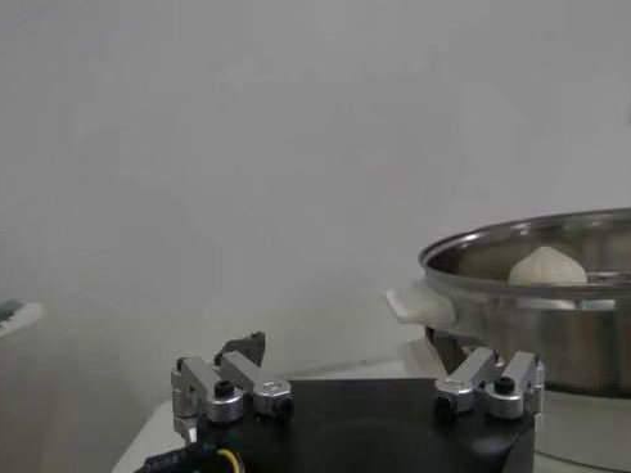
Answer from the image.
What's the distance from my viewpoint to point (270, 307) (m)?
0.695 metres or so.
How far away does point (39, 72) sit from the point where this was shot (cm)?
Depth: 64.8 centimetres.
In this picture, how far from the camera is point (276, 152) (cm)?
I'd say 65.7 centimetres.
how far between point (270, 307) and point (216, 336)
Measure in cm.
Roughly 10.3 centimetres in a straight line.
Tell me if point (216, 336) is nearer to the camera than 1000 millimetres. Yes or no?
Yes
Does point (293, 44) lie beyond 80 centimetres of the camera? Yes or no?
No
